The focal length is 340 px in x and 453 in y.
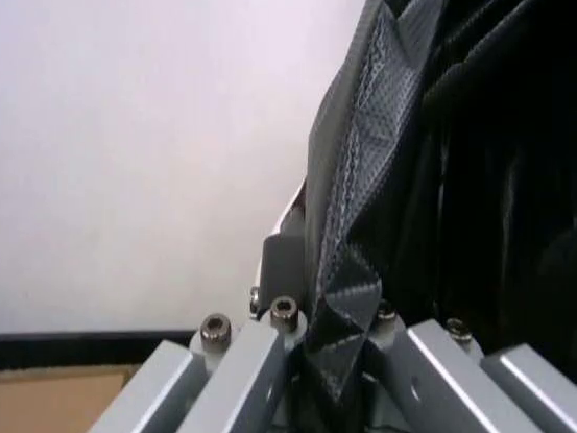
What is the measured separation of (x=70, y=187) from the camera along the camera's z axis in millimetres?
404

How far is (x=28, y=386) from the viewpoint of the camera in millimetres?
429

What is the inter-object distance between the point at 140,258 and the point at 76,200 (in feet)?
0.307

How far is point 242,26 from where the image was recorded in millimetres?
350

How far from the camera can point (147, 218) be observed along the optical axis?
0.430 m

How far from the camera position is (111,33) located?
34.2 cm

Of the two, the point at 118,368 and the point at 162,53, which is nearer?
the point at 162,53

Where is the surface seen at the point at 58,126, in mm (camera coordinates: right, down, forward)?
(-258, -75, 374)

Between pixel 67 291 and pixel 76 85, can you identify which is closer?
pixel 76 85

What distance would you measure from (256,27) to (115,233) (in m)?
0.265

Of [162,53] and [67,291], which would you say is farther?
[67,291]

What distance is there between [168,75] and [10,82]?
16.6 cm

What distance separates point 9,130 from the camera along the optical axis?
372 mm

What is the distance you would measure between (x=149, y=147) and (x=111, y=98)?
0.055 metres

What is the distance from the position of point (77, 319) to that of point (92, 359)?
0.059m

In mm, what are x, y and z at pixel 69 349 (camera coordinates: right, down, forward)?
(-337, 153, 507)

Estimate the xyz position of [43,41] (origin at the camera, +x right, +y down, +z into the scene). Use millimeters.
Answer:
(-250, -134, 340)

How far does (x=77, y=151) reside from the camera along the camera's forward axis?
0.387 metres

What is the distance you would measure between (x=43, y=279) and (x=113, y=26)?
288mm

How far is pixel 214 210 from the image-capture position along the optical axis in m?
0.433

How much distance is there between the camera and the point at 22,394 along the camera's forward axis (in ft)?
1.380
